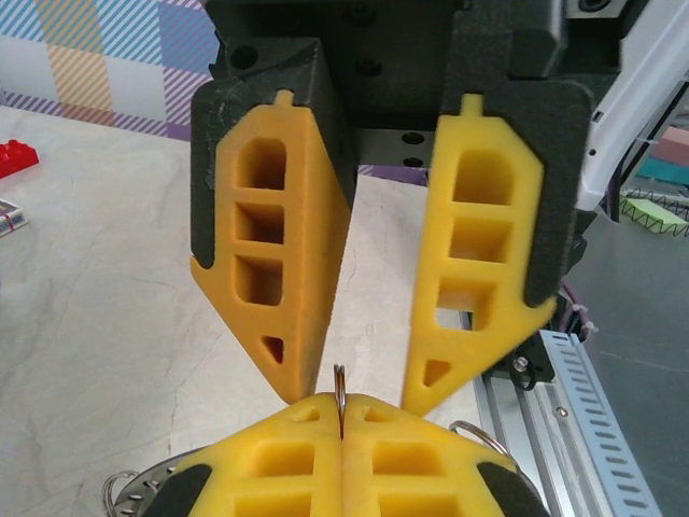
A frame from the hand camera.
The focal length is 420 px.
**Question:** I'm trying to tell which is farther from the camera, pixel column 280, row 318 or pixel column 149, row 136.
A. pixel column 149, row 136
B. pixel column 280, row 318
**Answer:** A

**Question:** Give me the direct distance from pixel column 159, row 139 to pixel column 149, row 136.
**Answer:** 1.8 cm

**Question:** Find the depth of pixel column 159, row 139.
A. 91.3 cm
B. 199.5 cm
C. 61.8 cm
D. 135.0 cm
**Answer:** C

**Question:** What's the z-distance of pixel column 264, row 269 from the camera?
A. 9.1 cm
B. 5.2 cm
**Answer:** A

